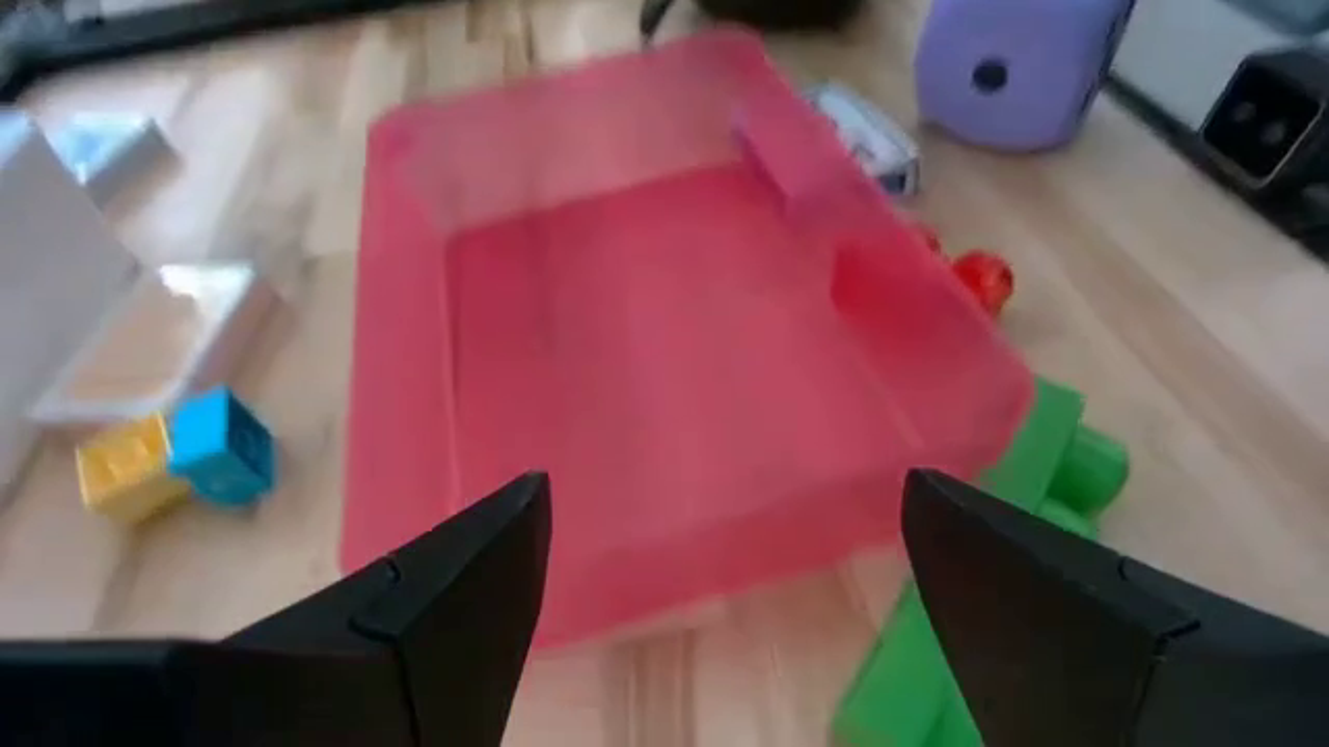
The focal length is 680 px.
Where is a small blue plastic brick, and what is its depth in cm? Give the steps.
Position in the image: (223, 457)
Endpoints: (178, 409), (261, 492)
Span in pixels = sqrt((261 - 178)^2 + (492 - 409)^2) = 117 px
Actual span ≈ 4.3 cm
Depth = focal length * actual span / span in pixels = 680 * 4.3 / 117 = 25.0 cm
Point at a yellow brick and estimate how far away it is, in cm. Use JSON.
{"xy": [131, 488], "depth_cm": 24.6}
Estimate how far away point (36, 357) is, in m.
0.29
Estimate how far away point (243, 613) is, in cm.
23.3
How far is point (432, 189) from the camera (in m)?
0.34
